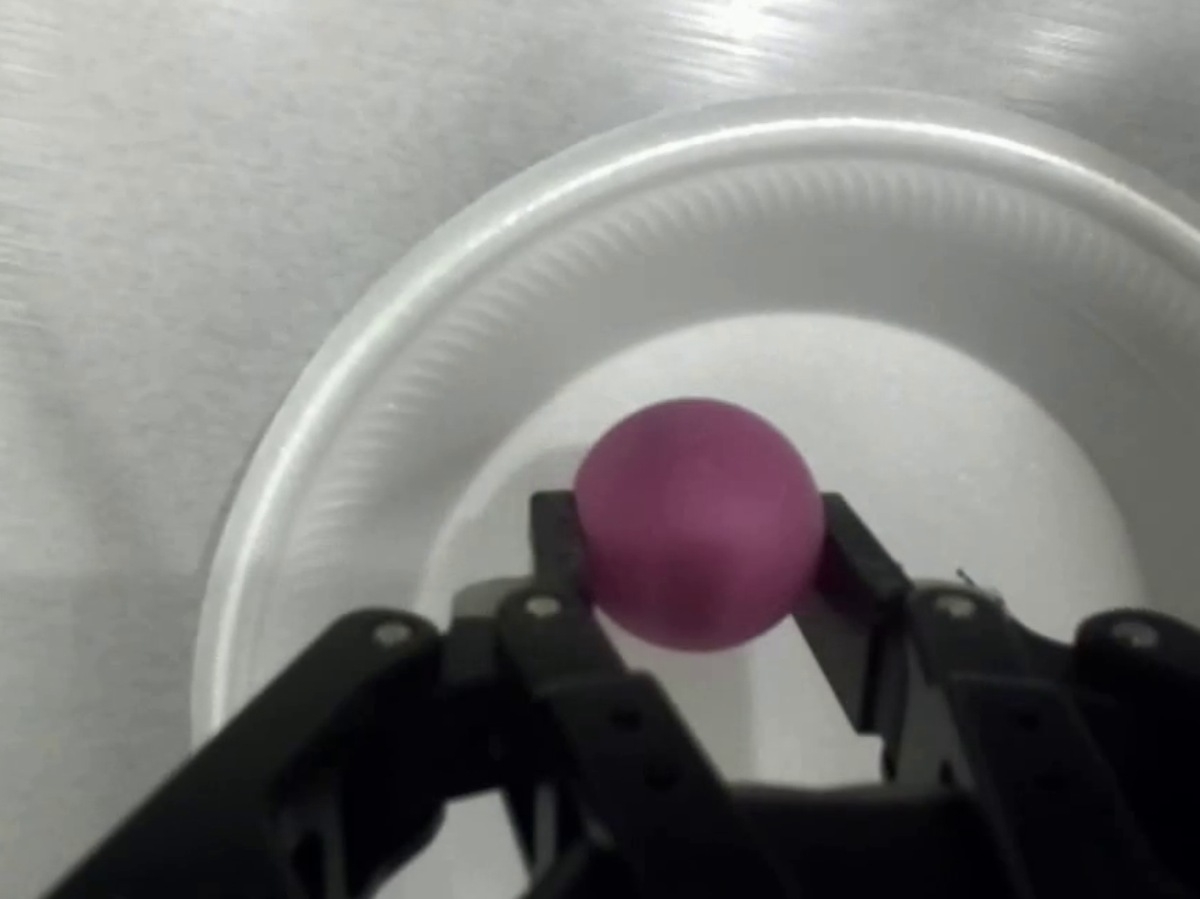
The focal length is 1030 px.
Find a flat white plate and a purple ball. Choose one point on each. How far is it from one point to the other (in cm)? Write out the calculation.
Flat white plate: pixel (893, 123), depth ≈ 17.6 cm
Purple ball: pixel (700, 522), depth ≈ 14.6 cm
Offset in the image plane ≈ 7.6 cm
Depth offset = 17.6 - 14.6 = 3.0 cm
Distance = √(offset in the image plane² + depth offset²) = √(7.6² + 3.0²) = 8.2 cm
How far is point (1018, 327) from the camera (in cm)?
19.9
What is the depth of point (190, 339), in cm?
19.6
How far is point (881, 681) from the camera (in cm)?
13.3
